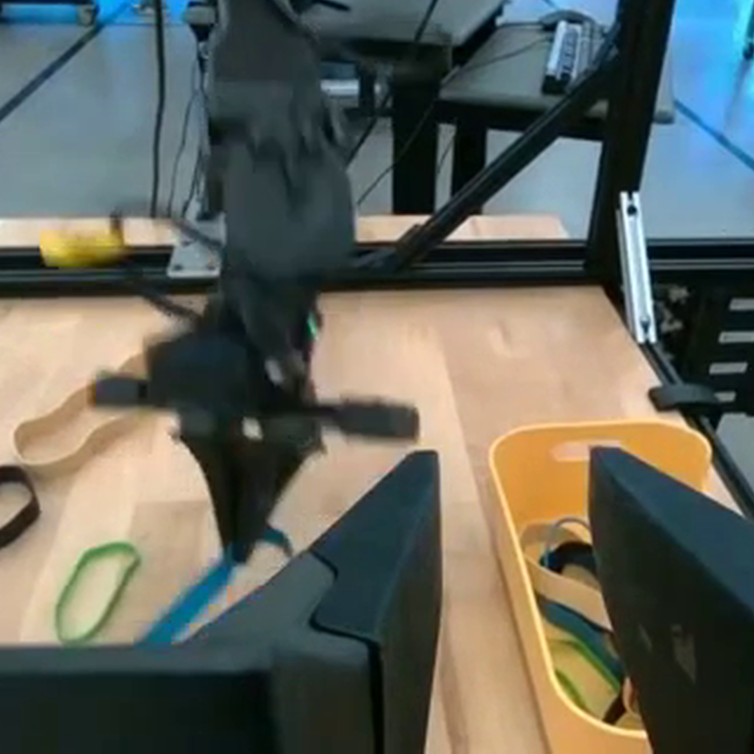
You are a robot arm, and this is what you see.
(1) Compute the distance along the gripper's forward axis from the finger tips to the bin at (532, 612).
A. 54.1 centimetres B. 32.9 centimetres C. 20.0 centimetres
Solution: C.
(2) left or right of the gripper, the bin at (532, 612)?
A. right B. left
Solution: A.
